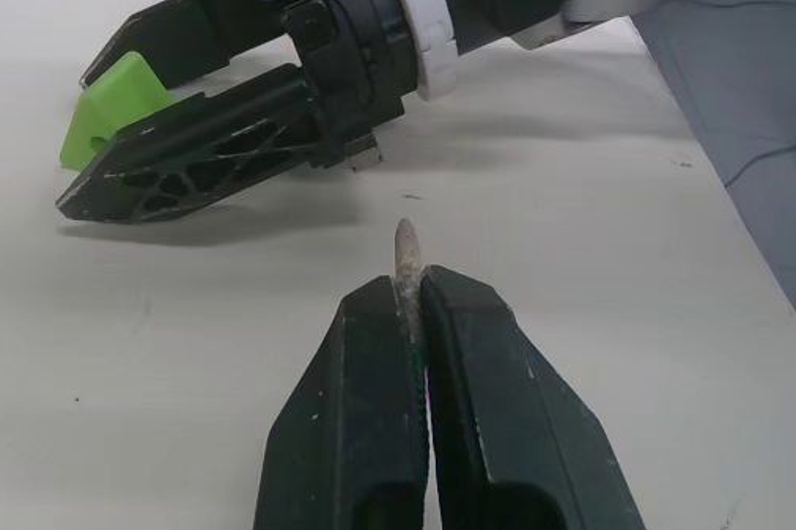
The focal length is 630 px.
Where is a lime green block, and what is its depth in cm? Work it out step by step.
Location: (112, 120)
Endpoints: (63, 141), (155, 74)
Apparent size = √((155 − 63)² + (141 − 74)²) = 114 px
Physical size ≈ 3.4 cm
Depth = focal length × physical size ÷ apparent size = 630 × 3.4 ÷ 114 = 18.8 cm
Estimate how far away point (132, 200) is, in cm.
16.9
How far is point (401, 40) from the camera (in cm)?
16.3
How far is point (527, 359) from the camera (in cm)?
7.1
